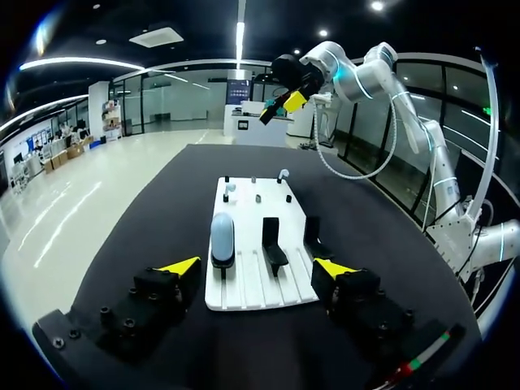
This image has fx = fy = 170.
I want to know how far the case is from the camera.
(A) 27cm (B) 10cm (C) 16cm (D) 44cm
(C) 16cm
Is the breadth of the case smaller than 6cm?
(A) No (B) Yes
(B) Yes
